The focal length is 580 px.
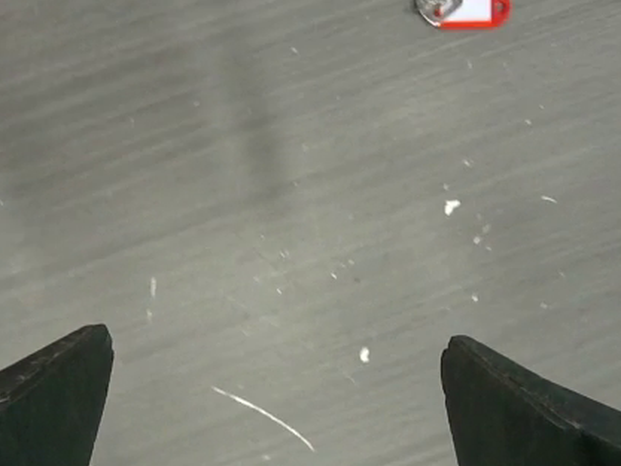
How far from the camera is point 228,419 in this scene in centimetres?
35.9

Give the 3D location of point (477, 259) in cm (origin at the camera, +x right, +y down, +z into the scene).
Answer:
(10.4, 1.7, 37.1)

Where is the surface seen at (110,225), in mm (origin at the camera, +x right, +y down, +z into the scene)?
(-112, -4, 323)

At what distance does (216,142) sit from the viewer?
1.069 feet

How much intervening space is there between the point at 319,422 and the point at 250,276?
0.357 ft

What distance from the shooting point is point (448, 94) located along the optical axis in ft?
1.138

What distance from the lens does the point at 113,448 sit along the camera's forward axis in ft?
1.143

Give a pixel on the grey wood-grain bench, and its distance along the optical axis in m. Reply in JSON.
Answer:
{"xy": [106, 137], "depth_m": 0.314}

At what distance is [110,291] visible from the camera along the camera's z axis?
33.0cm

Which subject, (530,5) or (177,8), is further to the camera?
(530,5)

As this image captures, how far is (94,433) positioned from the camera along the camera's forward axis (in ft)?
0.433

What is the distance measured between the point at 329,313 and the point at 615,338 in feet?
0.667

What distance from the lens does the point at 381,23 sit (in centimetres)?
33.2

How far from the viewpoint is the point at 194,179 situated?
0.327 meters

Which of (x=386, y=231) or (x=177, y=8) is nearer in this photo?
(x=177, y=8)

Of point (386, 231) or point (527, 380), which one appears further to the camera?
point (386, 231)

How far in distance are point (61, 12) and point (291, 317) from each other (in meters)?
0.209

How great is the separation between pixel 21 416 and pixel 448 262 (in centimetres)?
30.5
